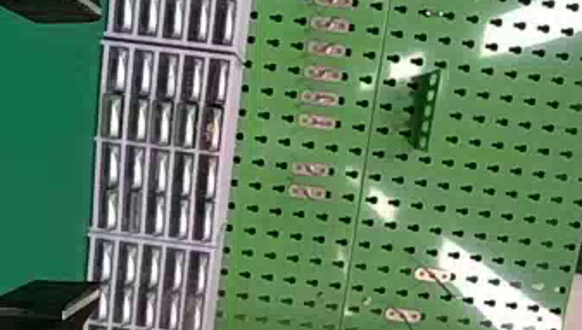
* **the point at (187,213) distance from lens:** 64.2 centimetres
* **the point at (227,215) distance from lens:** 80.2 centimetres
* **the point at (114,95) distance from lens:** 60.3 centimetres
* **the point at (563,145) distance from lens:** 80.2 centimetres
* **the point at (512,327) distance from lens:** 85.9 centimetres
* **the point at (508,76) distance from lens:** 78.3 centimetres
